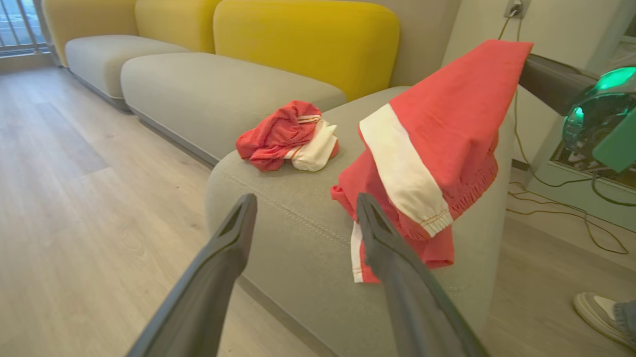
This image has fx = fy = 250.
Input: Distance of the spot at pixel column 52, row 23 from the lens? In m, please. Leave out the unit.
Output: 1.80
Input: Distance of the spot at pixel column 80, row 81 from the lens? In m, please. Leave out the unit.
Output: 1.96
Input: Distance of the spot at pixel column 296, row 75 from the lens? In m, please. Leave out the unit.
Output: 1.17
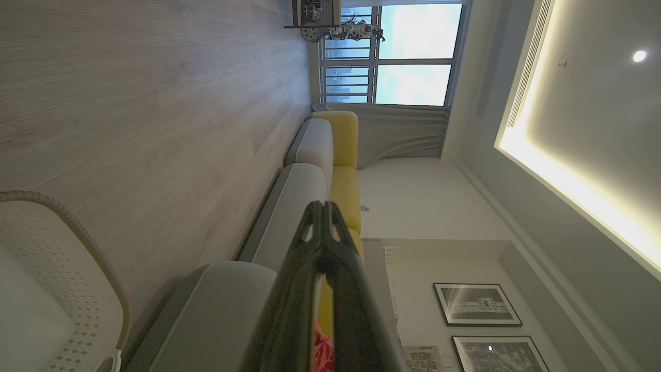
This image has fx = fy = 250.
Input: Distance of the spot at pixel column 71, row 189 from the lens? In m, please. Leave out the unit.
Output: 0.45
Input: Distance of the spot at pixel column 540, row 222 from the lens? In m, please. Leave out the unit.
Output: 2.31
Input: Distance of the spot at pixel column 426, row 301 from the lens? In m, please. Leave out the unit.
Output: 2.21
